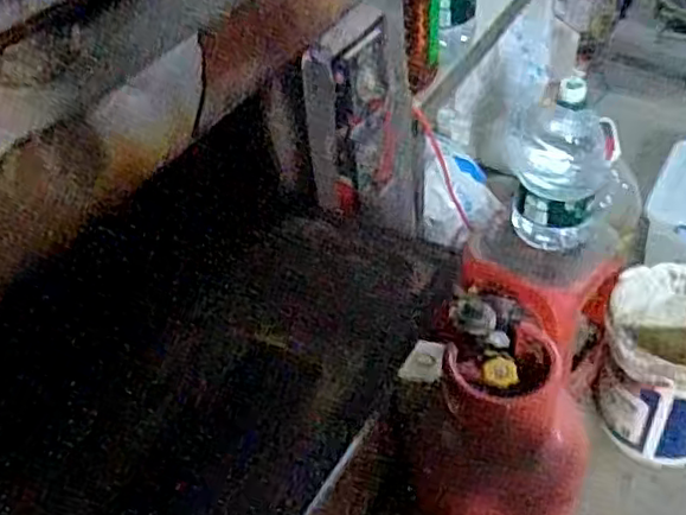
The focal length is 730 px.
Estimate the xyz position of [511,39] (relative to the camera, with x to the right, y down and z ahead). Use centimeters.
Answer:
(52.6, -68.0, 225.5)

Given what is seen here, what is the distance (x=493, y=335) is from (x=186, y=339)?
2.169 ft

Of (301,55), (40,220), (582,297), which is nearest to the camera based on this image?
(40,220)

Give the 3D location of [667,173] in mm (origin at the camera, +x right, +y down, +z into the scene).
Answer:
(964, -248, 2120)

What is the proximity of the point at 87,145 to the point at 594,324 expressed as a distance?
4.663 ft

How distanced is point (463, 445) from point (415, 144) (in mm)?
573

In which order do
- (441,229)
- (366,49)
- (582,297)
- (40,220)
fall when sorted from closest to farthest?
(40,220)
(366,49)
(582,297)
(441,229)

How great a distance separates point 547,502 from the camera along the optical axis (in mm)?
1322

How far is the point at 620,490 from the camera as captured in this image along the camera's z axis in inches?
66.09

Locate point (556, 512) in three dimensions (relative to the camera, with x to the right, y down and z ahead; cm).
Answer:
(39.6, 47.2, 133.5)

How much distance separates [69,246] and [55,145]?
0.341 ft

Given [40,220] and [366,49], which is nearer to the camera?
[40,220]

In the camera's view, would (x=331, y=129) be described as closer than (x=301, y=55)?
No

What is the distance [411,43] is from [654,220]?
1.149 m

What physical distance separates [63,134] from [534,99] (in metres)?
1.976

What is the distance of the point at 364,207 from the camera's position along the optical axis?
1.273 metres

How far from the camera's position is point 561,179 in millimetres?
1525

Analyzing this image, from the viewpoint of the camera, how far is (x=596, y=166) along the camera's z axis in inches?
58.62

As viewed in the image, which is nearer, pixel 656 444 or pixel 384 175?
pixel 384 175

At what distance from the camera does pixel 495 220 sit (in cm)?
171.4

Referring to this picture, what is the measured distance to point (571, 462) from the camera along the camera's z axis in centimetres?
130.9

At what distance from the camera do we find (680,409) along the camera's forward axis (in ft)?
5.316
